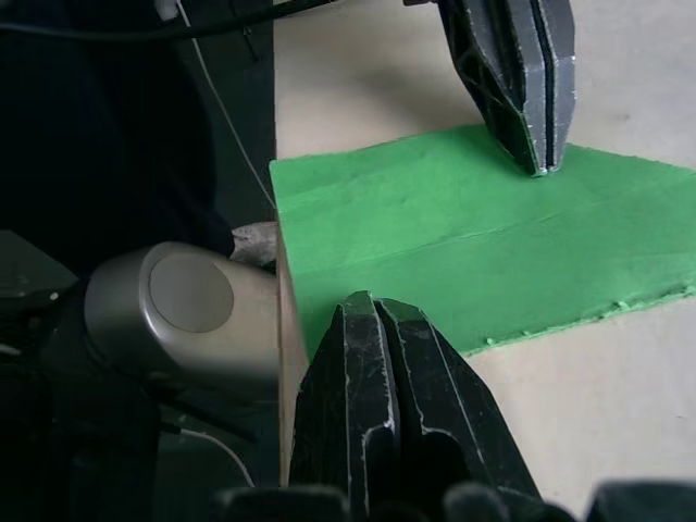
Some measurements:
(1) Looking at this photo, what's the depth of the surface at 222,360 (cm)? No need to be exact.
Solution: 26
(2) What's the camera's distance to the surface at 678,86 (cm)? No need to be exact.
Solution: 14
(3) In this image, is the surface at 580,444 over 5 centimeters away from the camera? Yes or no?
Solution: Yes.
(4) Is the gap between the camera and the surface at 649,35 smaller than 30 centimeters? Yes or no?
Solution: Yes.
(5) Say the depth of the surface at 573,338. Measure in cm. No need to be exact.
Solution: 10
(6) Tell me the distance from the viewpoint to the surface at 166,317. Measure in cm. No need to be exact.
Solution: 23
